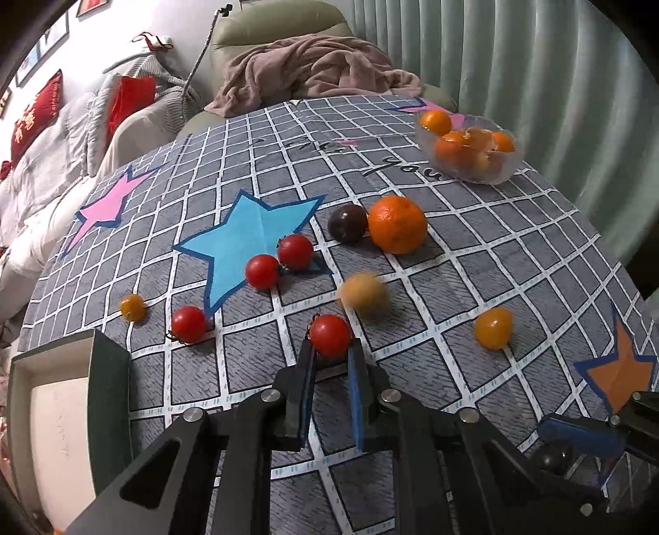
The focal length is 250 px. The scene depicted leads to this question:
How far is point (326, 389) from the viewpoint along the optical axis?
117mm

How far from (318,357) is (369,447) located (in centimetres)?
6.5

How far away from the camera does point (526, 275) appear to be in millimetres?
148

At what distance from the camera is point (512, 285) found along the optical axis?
5.64 inches

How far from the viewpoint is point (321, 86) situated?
630 mm

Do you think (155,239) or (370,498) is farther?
(155,239)

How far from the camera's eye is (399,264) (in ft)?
0.525

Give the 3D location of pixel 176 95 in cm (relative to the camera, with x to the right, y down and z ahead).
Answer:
(-72.6, -87.0, 77.6)

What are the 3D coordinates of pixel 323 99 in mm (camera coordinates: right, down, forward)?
(-17, -347, 395)

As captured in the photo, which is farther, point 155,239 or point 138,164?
point 138,164

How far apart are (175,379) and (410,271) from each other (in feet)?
0.521

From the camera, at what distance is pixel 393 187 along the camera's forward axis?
0.683ft

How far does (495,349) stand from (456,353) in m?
0.023

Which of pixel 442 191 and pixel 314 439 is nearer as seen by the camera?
pixel 314 439

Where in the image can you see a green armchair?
[284,30]

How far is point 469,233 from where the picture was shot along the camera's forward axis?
0.174 metres

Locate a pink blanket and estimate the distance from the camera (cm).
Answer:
(312,69), 60.9 cm

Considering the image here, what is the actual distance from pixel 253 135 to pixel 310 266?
0.930 ft

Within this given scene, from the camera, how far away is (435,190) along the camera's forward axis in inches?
8.22
